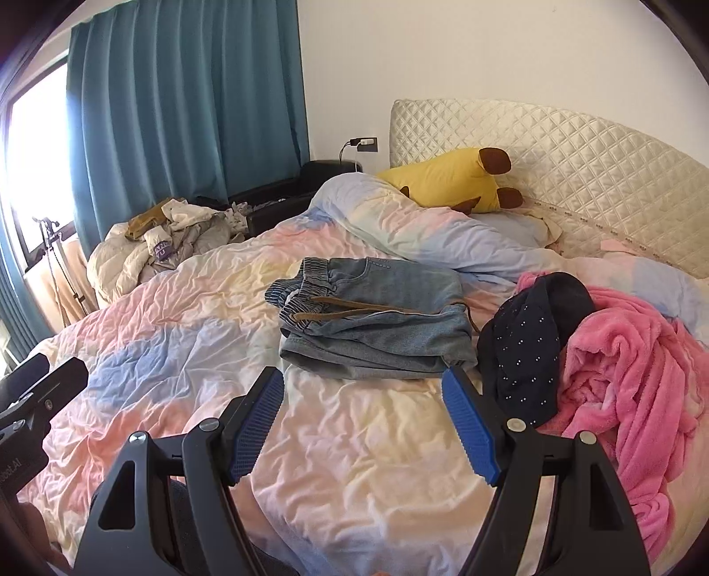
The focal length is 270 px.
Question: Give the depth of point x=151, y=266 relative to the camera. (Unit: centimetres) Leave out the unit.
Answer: 101.1

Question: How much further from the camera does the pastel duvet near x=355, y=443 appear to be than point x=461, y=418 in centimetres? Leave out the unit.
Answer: 22.5

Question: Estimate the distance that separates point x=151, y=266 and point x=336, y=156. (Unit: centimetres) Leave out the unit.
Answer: 129.8

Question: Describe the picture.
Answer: Two black gripper fingers with blue pads reach over a bed with a pastel duvet, where folded denim, a dark dotted cloth, a pink fluffy cloth and a yellow plush lie, with a blue curtain and a pile of clothes behind.

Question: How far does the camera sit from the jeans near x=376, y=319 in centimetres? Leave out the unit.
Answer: 40.8

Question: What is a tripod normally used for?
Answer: It holds a camera or similar device steady.

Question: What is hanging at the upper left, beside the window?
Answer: a blue curtain

